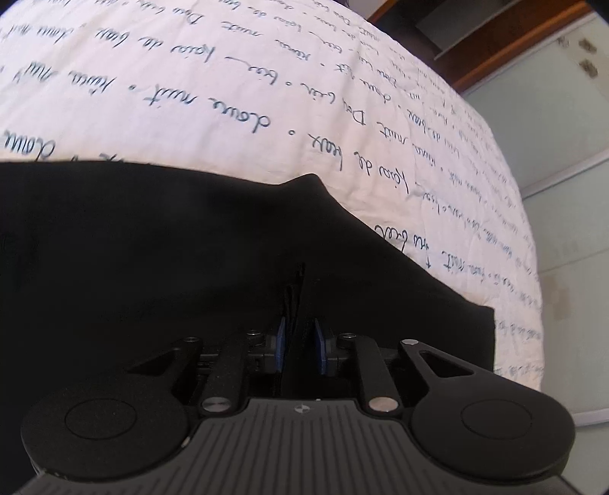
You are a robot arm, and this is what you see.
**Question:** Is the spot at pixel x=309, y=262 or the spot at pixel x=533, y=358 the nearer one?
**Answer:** The spot at pixel x=309, y=262

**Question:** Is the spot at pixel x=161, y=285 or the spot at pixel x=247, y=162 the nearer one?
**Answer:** The spot at pixel x=161, y=285

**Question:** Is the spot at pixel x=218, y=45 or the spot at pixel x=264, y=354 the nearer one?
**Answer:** The spot at pixel x=264, y=354

